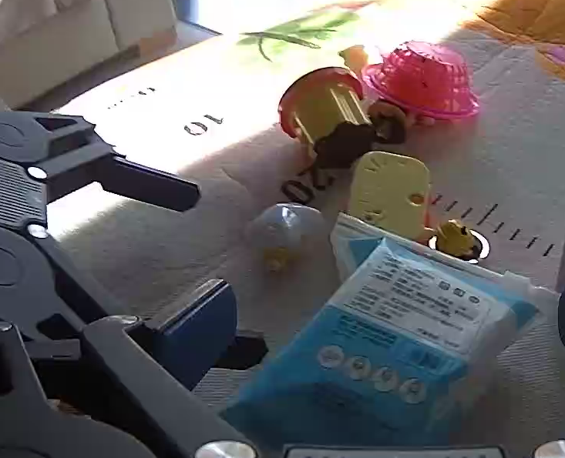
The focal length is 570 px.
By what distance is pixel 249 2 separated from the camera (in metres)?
2.022

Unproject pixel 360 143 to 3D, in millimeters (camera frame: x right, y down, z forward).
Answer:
(45, -49, 327)

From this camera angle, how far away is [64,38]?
59.76 inches

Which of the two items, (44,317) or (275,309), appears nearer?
(44,317)

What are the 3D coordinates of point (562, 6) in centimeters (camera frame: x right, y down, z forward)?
(24.9, -19.9, 44.6)

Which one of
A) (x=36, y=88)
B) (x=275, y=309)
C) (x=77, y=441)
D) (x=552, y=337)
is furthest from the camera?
(x=36, y=88)

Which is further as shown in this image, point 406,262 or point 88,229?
point 88,229

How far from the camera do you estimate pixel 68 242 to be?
0.331m

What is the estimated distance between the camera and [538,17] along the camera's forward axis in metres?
0.445

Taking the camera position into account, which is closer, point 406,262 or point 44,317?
point 44,317

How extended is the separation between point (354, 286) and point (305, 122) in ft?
0.466

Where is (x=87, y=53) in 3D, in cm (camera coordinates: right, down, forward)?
(-60.0, -49.7, 159.8)

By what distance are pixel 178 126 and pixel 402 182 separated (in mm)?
184

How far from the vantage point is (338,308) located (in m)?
0.208

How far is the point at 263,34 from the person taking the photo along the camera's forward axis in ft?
1.691

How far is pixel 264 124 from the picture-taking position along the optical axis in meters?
0.387

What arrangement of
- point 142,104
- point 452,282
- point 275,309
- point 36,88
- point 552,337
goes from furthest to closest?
point 36,88 → point 142,104 → point 275,309 → point 552,337 → point 452,282

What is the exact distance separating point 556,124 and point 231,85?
0.801 ft

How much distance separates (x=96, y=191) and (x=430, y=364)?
0.252m

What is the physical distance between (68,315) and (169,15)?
1.729 metres

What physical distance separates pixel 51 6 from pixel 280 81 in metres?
1.289

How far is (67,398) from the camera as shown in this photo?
8.3 centimetres

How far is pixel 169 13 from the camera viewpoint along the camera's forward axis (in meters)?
1.729
